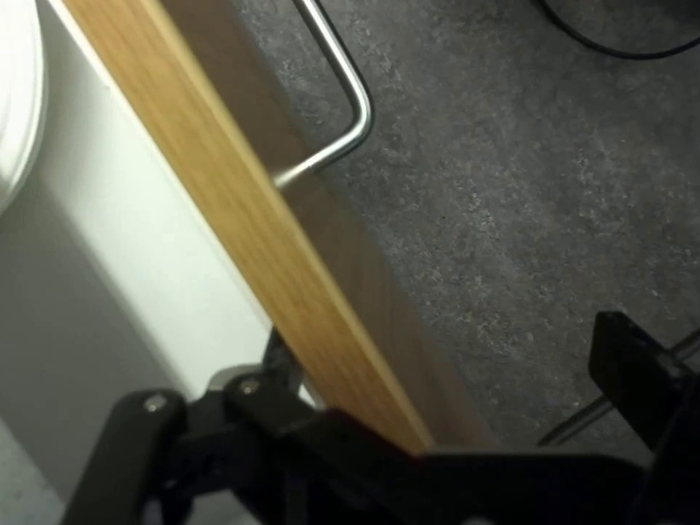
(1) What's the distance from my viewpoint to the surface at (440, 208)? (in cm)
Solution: 91.5 cm
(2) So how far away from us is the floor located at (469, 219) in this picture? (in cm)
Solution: 91.7 cm
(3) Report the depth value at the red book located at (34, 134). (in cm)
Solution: I don't see the red book anywhere in the frame.
